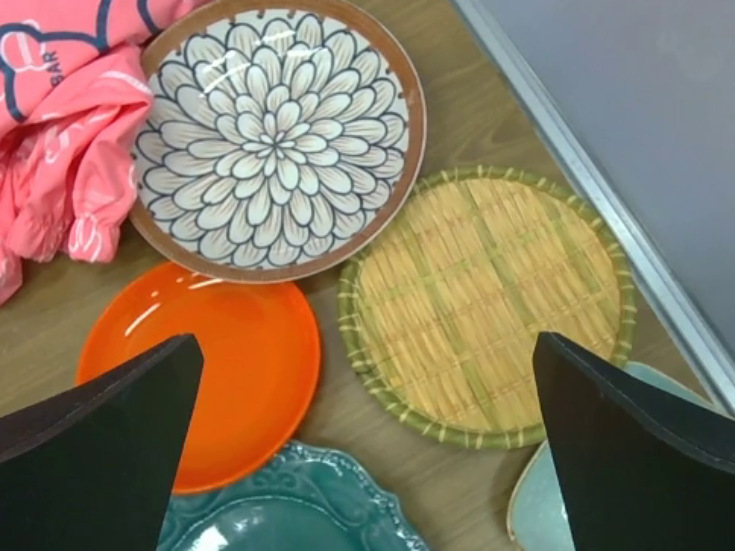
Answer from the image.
(1) Depth to the spot at pixel [720, 440], please.
A: 0.078 metres B: 0.158 metres
Solution: A
(2) Q: distance between the spot at pixel [12, 2] and the spot at pixel [246, 539]?
A: 0.355 metres B: 0.219 metres
Solution: A
(3) Is the spot at pixel [281, 301] less than 0.2 metres out from the lens?
A: No B: Yes
Solution: A
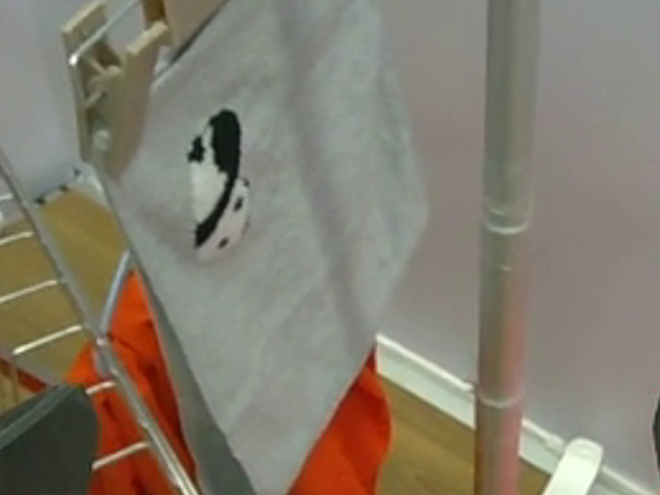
(4) Depth to the spot at pixel [228, 355], please.
A: 2.469 metres B: 0.786 metres C: 1.393 metres D: 0.444 metres
Solution: D
(5) Q: distance between the spot at pixel [623, 465] and the spot at pixel [197, 215]?
A: 0.812 metres B: 0.492 metres
Solution: B
(6) Is the spot at pixel [197, 215] less than 0.6 metres out from the lens?
A: No B: Yes
Solution: B
